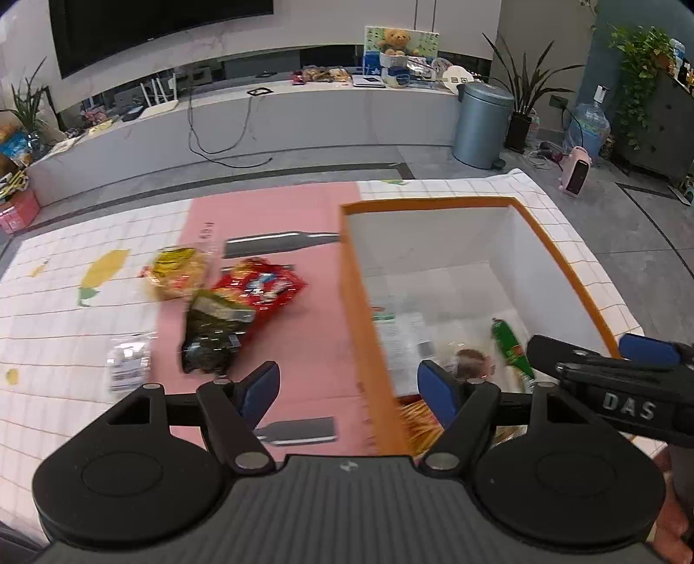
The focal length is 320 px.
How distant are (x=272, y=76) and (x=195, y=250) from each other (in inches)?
60.48

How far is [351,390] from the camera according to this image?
30.9 centimetres

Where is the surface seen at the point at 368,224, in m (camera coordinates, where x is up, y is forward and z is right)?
(0.068, 0.330, 0.021)

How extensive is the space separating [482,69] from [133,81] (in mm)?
1931

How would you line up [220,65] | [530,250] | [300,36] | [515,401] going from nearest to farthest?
1. [515,401]
2. [530,250]
3. [300,36]
4. [220,65]

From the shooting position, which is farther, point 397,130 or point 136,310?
point 397,130

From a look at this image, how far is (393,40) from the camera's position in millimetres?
1224

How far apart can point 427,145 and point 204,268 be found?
1447mm

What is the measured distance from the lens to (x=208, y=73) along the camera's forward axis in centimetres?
125.3

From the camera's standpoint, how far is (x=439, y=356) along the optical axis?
0.333 metres

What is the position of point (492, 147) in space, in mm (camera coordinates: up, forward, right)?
(675, 1315, 685)

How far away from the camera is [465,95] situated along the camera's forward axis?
3.964ft

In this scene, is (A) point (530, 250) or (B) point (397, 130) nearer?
(A) point (530, 250)

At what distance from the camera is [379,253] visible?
36.7 cm

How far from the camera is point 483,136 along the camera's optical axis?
4.179 feet

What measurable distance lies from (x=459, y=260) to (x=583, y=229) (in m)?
1.198

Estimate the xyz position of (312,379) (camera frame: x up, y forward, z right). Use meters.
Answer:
(-0.089, 0.315, -0.035)

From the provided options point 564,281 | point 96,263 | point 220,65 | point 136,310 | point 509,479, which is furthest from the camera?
point 220,65

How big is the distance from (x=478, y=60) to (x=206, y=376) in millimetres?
1943

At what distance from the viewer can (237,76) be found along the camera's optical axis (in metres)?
1.414

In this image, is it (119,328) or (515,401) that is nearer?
(515,401)

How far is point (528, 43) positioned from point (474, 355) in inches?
78.49

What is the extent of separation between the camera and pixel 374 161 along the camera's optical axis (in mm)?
1391
